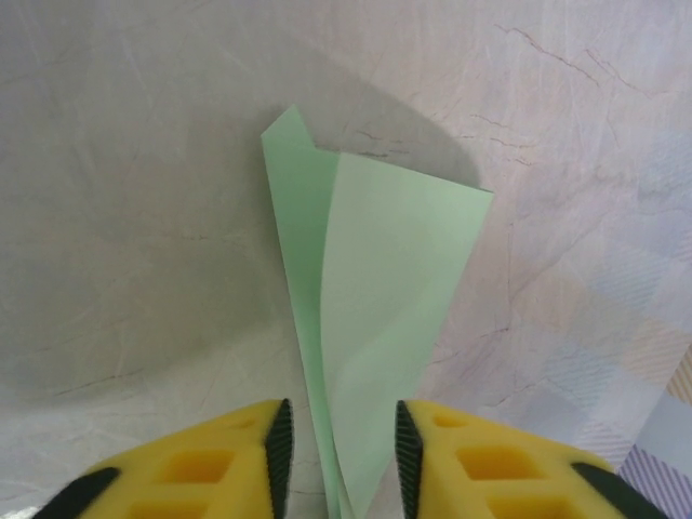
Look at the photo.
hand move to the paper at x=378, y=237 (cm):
1 right, 2 up and 5 forward
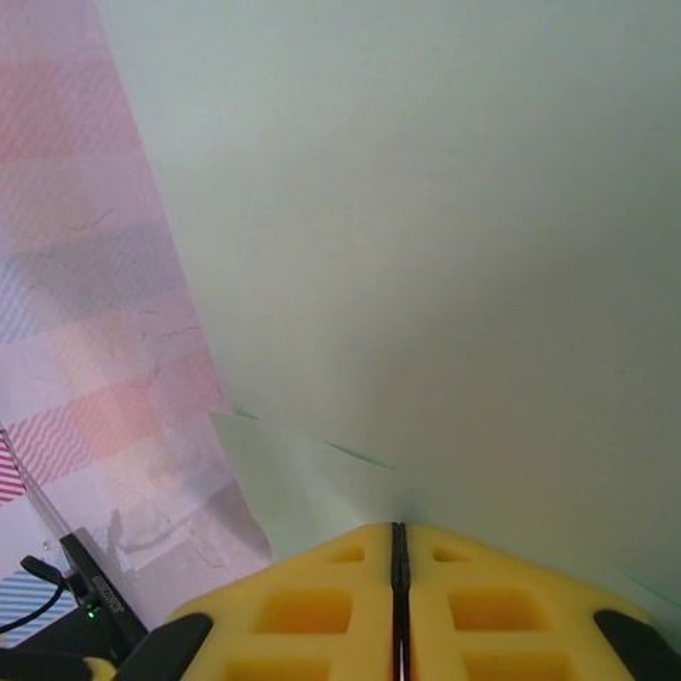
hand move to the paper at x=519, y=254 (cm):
1 right, 5 up and 1 back
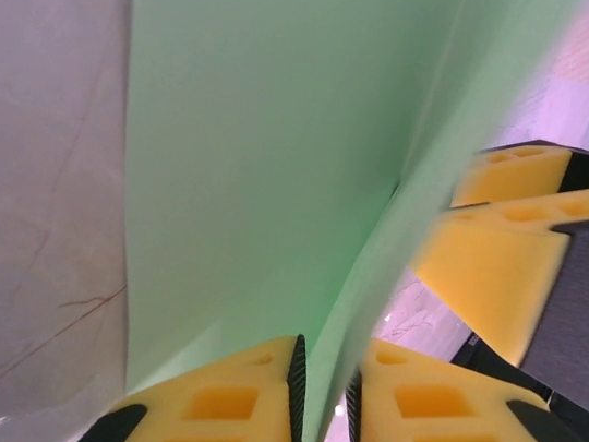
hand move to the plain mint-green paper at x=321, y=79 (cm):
0 left, 5 up and 3 forward
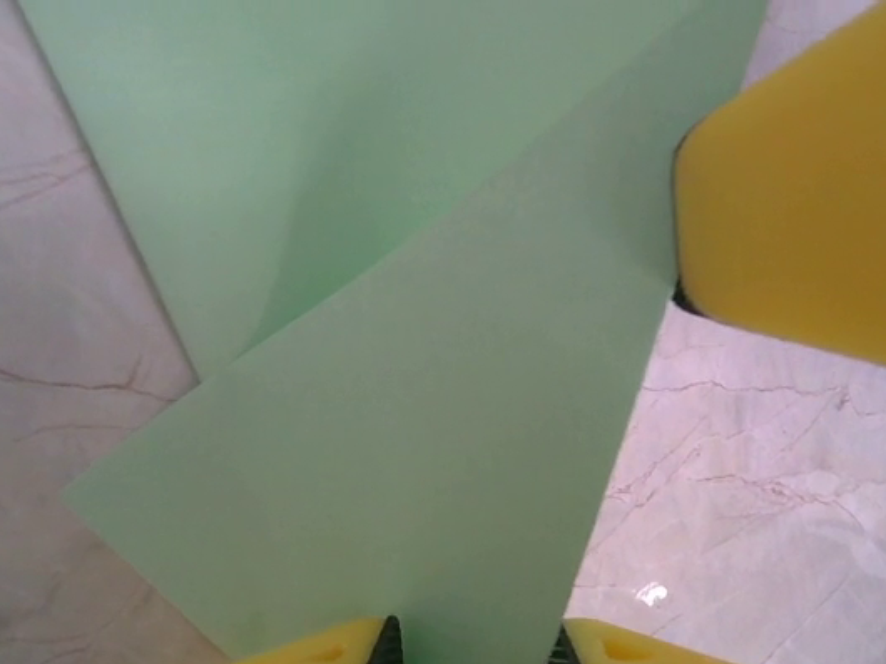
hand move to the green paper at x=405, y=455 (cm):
1 left, 3 up and 1 forward
